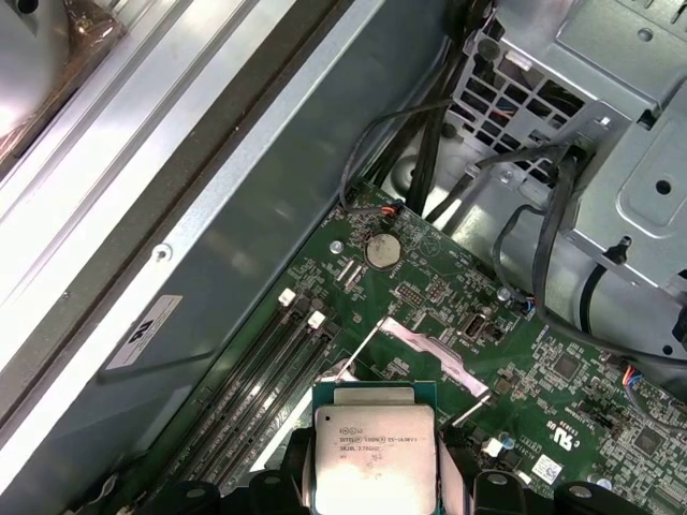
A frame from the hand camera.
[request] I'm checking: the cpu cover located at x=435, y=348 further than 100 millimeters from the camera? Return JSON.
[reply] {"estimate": true}
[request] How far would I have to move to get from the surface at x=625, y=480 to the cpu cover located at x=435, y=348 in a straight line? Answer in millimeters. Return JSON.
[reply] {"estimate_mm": 125}
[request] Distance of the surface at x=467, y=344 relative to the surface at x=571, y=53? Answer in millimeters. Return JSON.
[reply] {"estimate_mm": 152}
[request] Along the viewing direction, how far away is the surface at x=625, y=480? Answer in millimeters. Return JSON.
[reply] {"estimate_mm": 231}
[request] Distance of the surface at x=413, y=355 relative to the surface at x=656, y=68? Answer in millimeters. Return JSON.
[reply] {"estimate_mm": 173}
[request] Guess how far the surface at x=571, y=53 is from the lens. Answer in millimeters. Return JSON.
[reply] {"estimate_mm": 175}
